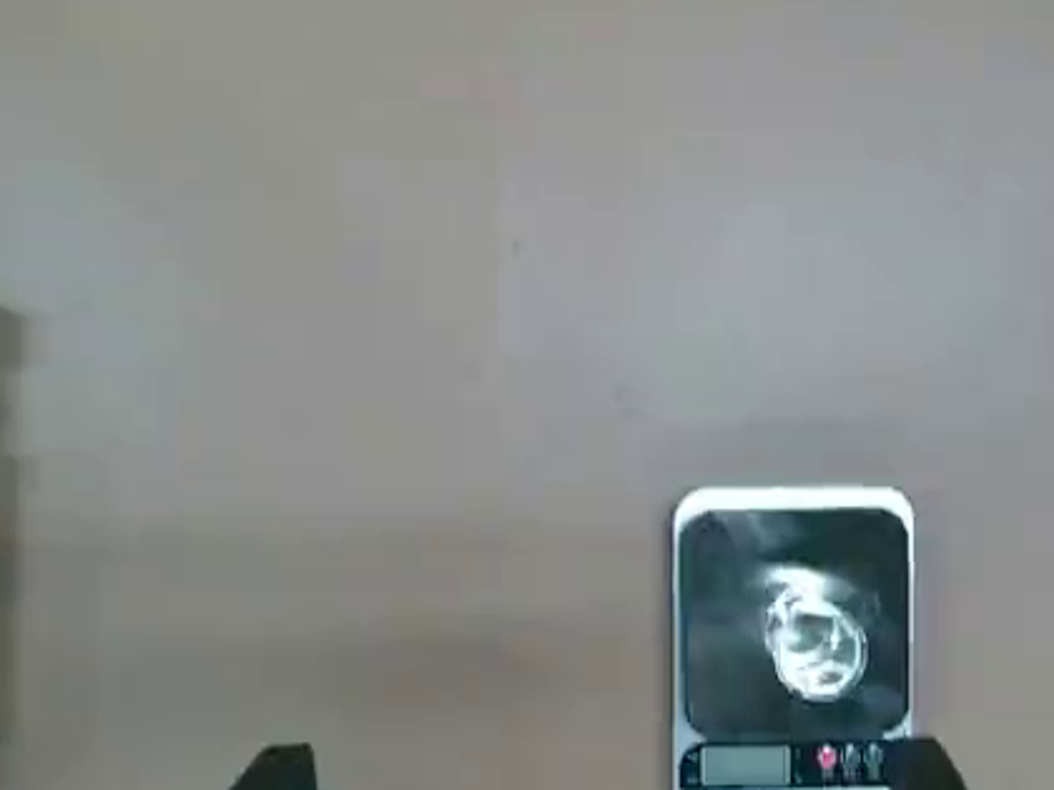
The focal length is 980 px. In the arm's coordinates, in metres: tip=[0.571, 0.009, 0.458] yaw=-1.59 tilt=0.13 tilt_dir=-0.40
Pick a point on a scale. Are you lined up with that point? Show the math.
Scale: at (794, 578)
Going straight down, the gripper lands at: (620, 497)
Error right in the image ≈ 0.105 m
Error up in the image ≈ -0.049 m
Image right, in the arm's axes = (cos(yaw), sin(yaw)) = (cos(-1.59), sin(-1.59)) = (-0.019, -1.000)
Image up, in the arm's axes = (-sin(yaw), cos(yaw)) = (1.000, -0.019)
Move = error right × image right + error up × image up = 0.105 × (-0.019, -1.000) + (-0.049) × (1.000, -0.019) = (-0.051, -0.104) m
Target = tip + move = (0.571, 0.009) + (-0.051, -0.104) = (0.520, -0.095) m
Length of the move = √((-0.051)² + (-0.104)²) = 0.116 m
Lined up (within 0.02 m)? 0.116 ≥ 0.02, so no
